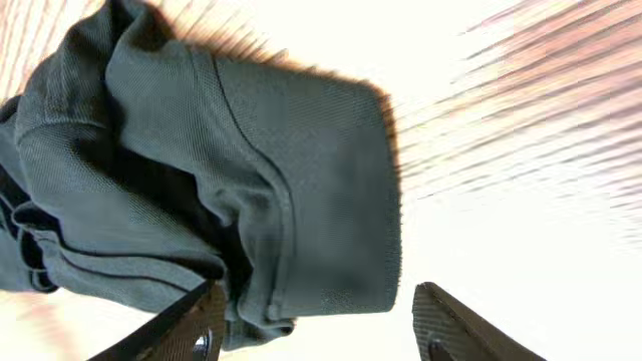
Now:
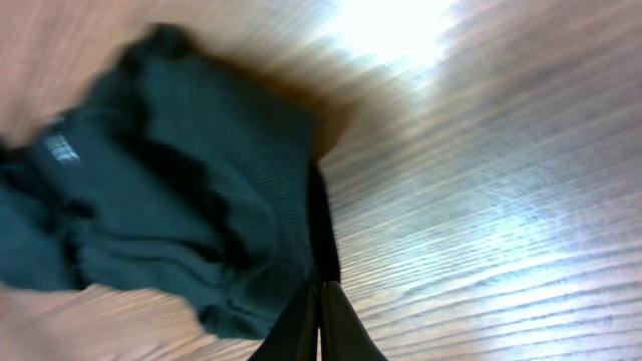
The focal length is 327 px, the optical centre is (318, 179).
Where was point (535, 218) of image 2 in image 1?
out of view
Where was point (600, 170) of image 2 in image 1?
out of view
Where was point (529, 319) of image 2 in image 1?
out of view
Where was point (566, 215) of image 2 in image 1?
out of view
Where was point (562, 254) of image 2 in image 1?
out of view
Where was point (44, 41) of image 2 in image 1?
out of view
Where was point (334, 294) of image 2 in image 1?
on the gripper
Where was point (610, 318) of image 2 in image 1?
out of view
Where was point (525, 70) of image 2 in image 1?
out of view
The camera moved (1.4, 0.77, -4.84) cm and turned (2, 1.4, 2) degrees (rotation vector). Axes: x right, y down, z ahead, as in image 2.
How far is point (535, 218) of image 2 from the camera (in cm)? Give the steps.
In image 1: out of view, so can't triangulate
Depth ~ 16.8 cm
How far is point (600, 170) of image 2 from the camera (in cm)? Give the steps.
In image 1: out of view, so can't triangulate
Depth ~ 14.9 cm
